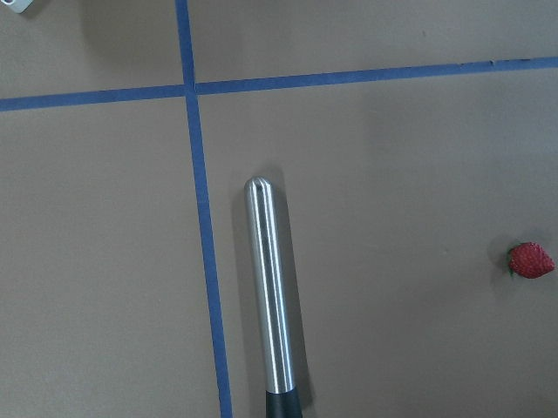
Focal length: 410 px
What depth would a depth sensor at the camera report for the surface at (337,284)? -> It's roughly 34.7 cm from the lens.
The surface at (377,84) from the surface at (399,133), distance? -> Roughly 4.7 cm in a straight line.
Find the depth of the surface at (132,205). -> That's 33.0 cm.
